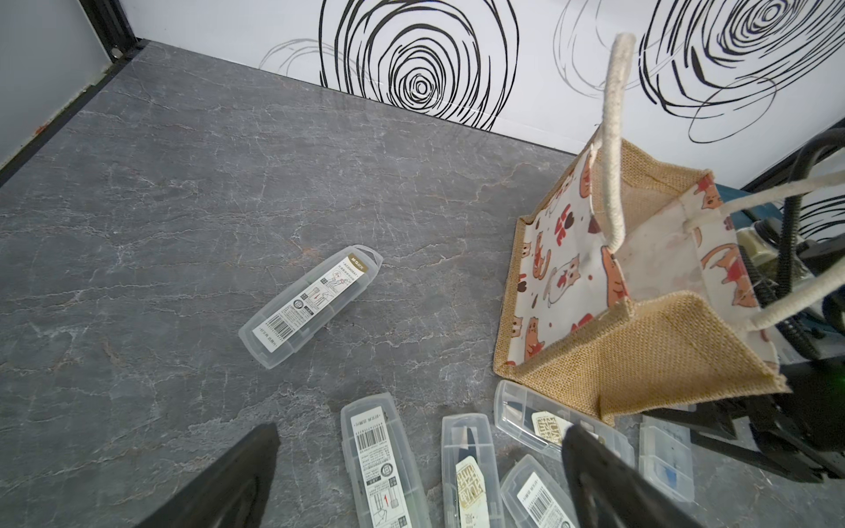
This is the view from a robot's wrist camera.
Q: By how much should the gripper move forward to bring its tips level with the canvas bag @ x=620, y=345?
A: 13.5 cm
Q: Sideways move to line up with the canvas bag, please.
A: right 17.2 cm
